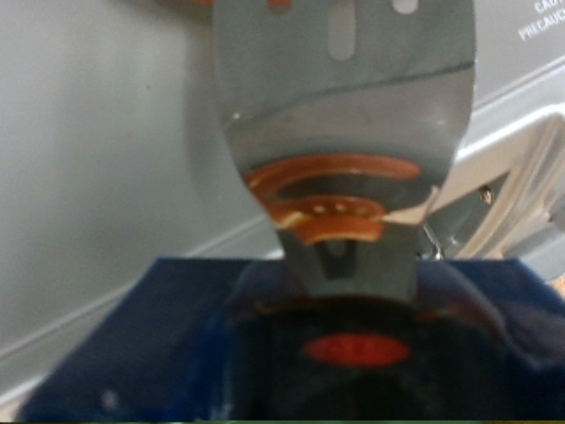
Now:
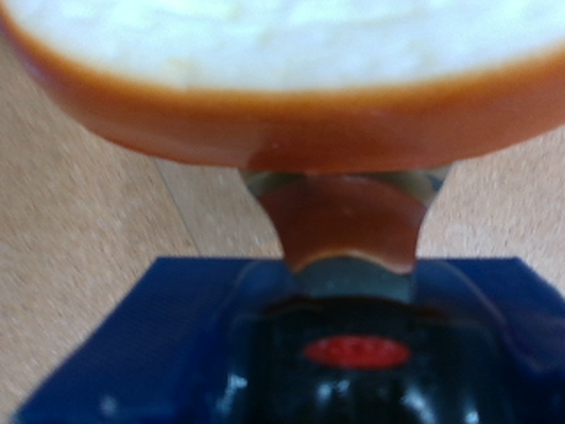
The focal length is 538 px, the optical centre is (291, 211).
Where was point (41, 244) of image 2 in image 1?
out of view
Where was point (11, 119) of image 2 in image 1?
out of view
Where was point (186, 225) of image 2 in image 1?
out of view
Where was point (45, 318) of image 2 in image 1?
out of view
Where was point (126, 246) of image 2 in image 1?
out of view
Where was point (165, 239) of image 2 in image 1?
out of view
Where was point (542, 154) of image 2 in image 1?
out of view
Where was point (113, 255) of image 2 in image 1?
out of view
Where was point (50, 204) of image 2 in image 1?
out of view
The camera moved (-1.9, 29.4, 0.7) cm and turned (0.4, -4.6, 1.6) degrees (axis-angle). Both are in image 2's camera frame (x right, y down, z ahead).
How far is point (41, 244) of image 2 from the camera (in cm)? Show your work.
In image 1: out of view, so can't triangulate
Depth by eye ≈ 32.7 cm
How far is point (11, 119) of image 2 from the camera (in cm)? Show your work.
In image 1: out of view, so can't triangulate
Depth by eye ≈ 34.7 cm
